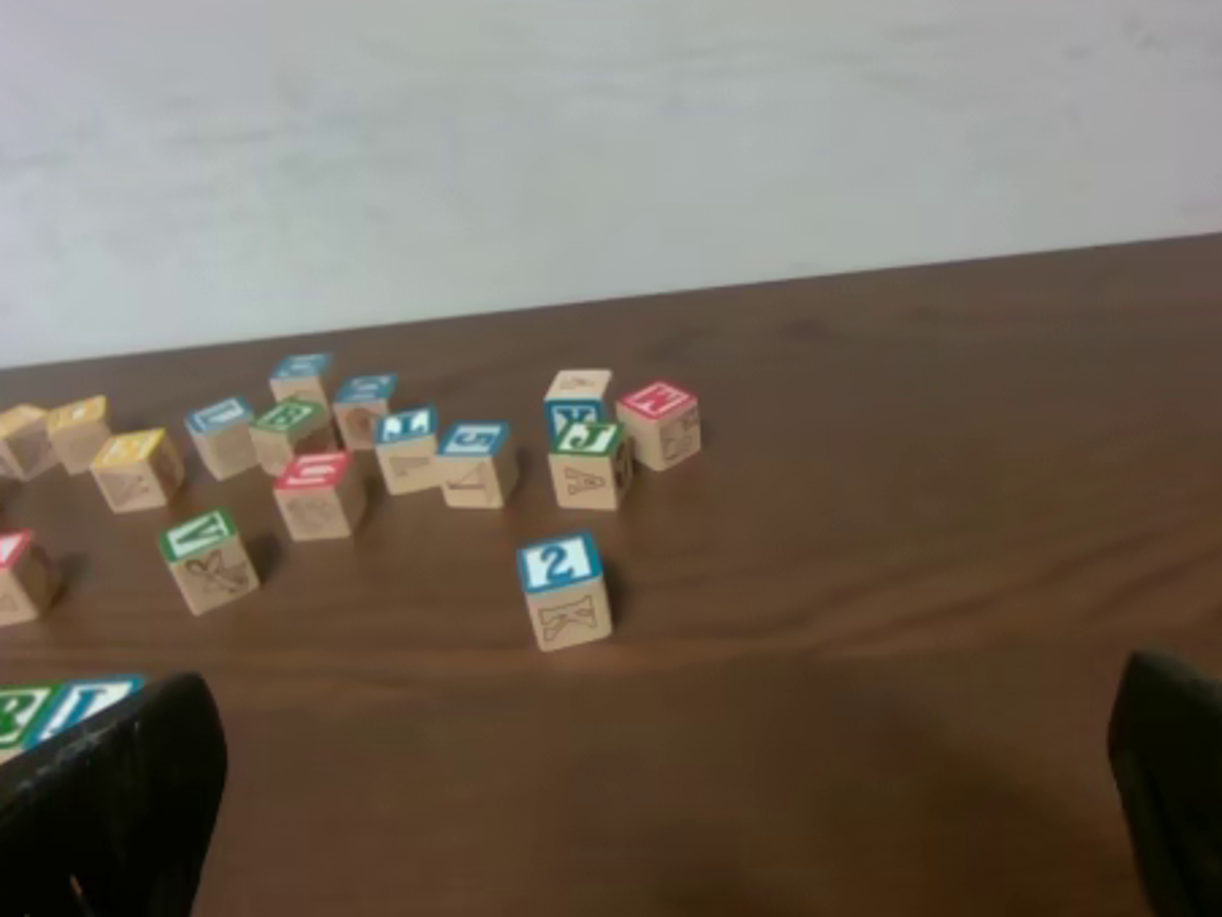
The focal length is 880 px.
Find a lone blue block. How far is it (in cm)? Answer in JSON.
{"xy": [563, 593], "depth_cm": 32.5}
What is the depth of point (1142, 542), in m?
0.352
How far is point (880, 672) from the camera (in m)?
0.311
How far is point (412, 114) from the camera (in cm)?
55.9
